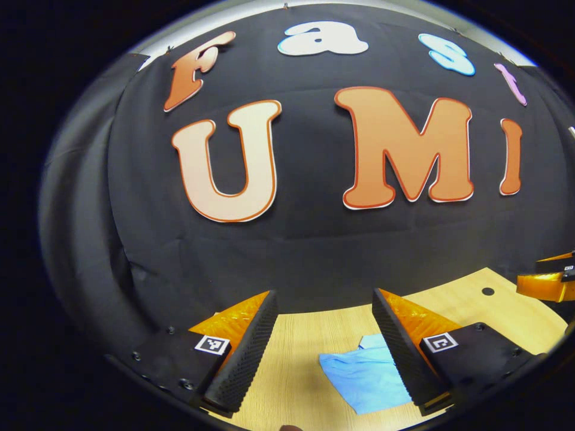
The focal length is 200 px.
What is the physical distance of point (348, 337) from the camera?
323 millimetres

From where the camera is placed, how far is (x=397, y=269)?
16.11 inches

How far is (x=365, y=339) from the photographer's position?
297 mm

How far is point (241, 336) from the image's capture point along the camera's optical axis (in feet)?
0.23

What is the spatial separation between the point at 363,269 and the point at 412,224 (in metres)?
0.17

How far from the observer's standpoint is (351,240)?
0.40 m

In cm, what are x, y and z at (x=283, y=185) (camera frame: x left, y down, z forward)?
(0.9, -7.3, 40.2)

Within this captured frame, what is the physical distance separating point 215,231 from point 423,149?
1.763 ft

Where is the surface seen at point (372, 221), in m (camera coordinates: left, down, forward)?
(-0.179, 0.015, 0.377)

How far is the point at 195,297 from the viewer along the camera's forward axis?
54.0 centimetres

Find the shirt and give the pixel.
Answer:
(365, 374)

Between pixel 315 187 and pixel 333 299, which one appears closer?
pixel 315 187

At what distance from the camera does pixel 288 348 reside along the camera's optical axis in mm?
333

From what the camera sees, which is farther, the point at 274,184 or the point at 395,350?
the point at 274,184

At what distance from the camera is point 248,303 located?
108 mm

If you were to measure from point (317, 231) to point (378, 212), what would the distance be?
141 mm

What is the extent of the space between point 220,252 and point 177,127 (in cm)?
42.7

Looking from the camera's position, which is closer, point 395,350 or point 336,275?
point 395,350
